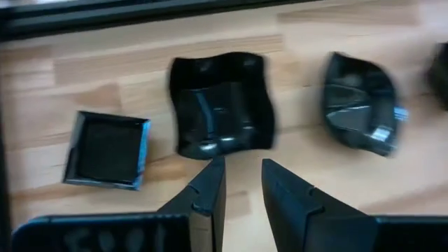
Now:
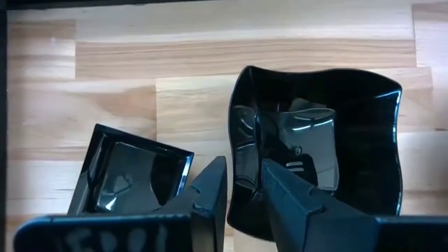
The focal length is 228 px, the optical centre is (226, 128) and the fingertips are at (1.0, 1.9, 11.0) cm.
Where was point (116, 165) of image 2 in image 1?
[95, 139]
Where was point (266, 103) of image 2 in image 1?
[194, 83]
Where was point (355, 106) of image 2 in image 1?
[249, 77]
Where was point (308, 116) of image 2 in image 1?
[223, 88]
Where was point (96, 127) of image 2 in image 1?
[77, 114]
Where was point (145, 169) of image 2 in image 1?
[117, 139]
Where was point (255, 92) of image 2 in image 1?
[185, 76]
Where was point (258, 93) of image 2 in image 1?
[187, 76]
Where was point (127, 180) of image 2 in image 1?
[104, 149]
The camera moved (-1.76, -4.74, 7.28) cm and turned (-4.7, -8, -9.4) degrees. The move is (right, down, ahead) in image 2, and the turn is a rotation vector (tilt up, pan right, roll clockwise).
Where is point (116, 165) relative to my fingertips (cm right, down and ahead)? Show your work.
Same point in image 1: (95, 139)
Lens distortion: small
Without the rotation = (95, 139) rotated by (4.7, 8, 9.4) degrees = (135, 103)
Parallax in y = 103 − 165 = -62 px
Pixels from centre = 103 − 128 = -25 px
Depth = (focal length × move down − pixels from centre × move ahead) / parallax = (228 × (-4.74) − (-25) × 7.28) / (-62) = (-1080.72 − (-182)) / (-62) = -898.72 / (-62) = 14.5 cm
Right of the camera = (x − centre x) × depth / focal length = (116 − 226) × 14.5 / 228 = -7.0 cm
Down from the camera = (y − centre y) × depth / focal length = (165 − 128) × 14.5 / 228 = 2.4 cm
From the fingertips = (right, down, depth) − fingertips = (-7.0, 2.4, 14.5) − (1.0, 1.9, 11.0) = (-8.0, 0.5, 3.5) cm
If I closed now, would that point be between the fingertips? no
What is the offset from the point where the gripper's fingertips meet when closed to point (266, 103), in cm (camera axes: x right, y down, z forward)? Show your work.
Same point in image 1: (194, 83)
Lens distortion: small
Without the rotation = (194, 83) rotated by (4.7, 8, 9.4) degrees = (235, 62)
Parallax in y = 62 − 103 = -41 px
Pixels from centre = 62 − 128 = -66 px
Depth = (focal length × move down − pixels from centre × move ahead) / parallax = (228 × (-4.74) − (-66) × 7.28) / (-41) = (-1080.72 − (-480.48)) / (-41) = -600.24 / (-41) = 14.6 cm
Right of the camera = (x − centre x) × depth / focal length = (266 − 226) × 14.6 / 228 = 2.6 cm
Down from the camera = (y − centre y) × depth / focal length = (103 − 128) × 14.6 / 228 = -1.6 cm
From the fingertips = (right, down, depth) − fingertips = (2.6, -1.6, 14.6) − (1.0, 1.9, 11.0) = (1.6, -3.5, 3.6) cm
If I closed now, would that point be between the fingertips? no
